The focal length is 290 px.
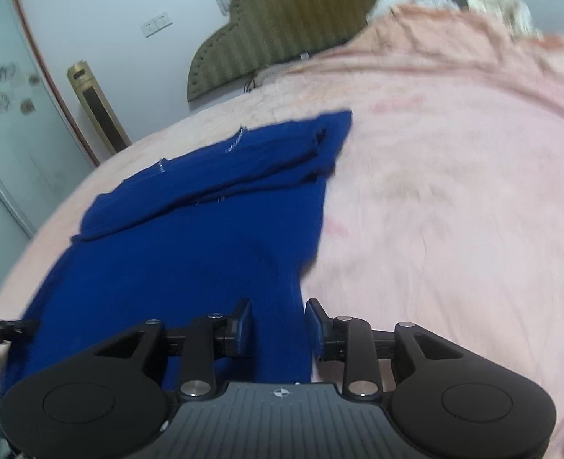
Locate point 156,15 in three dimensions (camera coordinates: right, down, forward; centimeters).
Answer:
(-67.5, -116.9, 111.6)

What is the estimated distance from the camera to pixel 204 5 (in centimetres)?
114.6

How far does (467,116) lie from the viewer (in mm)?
250

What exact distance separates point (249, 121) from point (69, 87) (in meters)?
1.541

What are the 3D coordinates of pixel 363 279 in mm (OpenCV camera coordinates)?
(47, 29, 158)

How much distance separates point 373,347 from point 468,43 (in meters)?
0.671

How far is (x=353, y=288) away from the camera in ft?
0.512

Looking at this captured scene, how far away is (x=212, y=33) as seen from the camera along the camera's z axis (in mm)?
1243

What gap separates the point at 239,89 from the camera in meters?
1.449

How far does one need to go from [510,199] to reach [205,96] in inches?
62.61

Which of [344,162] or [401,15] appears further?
[401,15]

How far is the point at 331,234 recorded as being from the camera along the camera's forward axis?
196 millimetres

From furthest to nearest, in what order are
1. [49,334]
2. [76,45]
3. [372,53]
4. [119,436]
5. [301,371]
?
1. [76,45]
2. [372,53]
3. [49,334]
4. [301,371]
5. [119,436]

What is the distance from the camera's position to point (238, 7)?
1.153 metres

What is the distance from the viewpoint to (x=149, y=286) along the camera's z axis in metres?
0.199

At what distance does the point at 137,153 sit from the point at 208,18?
1.040 m

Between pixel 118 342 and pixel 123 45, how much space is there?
68.37 inches

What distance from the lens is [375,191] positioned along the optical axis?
0.213 metres

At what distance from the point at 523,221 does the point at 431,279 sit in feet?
0.273

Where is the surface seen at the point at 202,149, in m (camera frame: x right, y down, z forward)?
(-0.133, -0.135, 0.457)

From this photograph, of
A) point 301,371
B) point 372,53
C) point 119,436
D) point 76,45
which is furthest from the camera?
point 76,45

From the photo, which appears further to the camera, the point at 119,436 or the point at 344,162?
the point at 344,162

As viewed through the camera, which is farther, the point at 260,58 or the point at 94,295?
the point at 260,58
